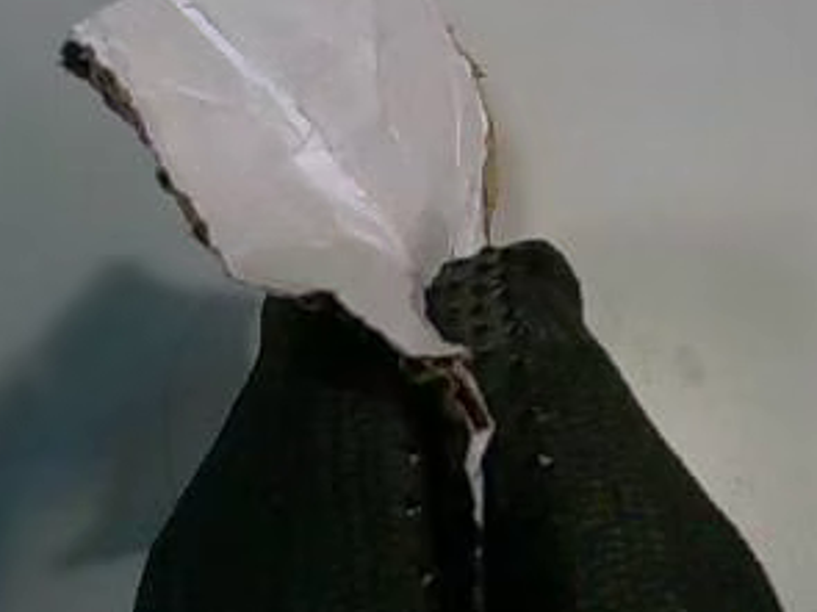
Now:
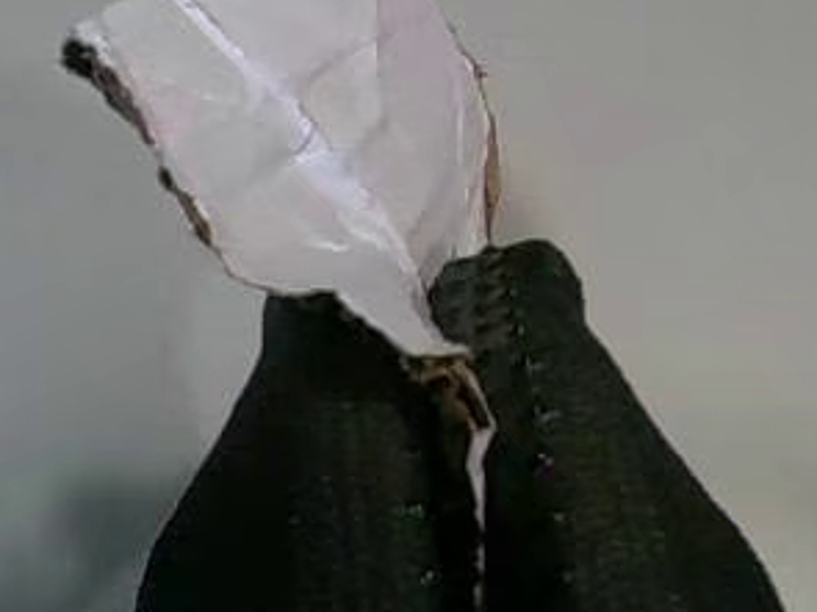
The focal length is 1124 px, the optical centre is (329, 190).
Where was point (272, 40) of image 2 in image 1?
moved
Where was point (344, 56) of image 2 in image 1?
moved
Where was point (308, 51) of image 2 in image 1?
moved
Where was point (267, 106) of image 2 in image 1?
moved
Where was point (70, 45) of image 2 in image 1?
on the gripper
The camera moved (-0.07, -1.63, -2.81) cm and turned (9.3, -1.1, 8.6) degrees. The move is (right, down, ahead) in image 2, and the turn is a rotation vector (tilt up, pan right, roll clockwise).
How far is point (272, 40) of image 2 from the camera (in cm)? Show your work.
Same point in image 1: it moved, so can't triangulate
Depth ≈ 9.4 cm
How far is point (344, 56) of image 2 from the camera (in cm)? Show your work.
Same point in image 1: it moved, so can't triangulate
Depth ≈ 10.0 cm
